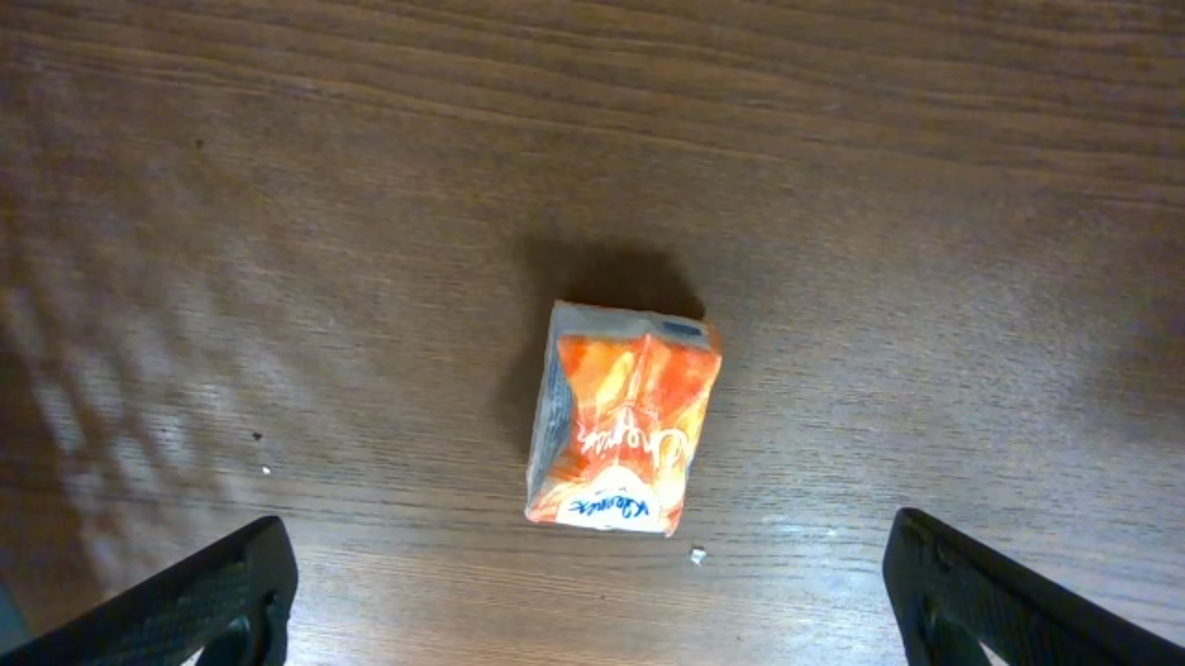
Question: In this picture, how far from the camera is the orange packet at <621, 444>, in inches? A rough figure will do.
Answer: 7 in, roughly.

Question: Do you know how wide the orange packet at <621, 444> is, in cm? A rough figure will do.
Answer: About 5 cm, judging by the image.

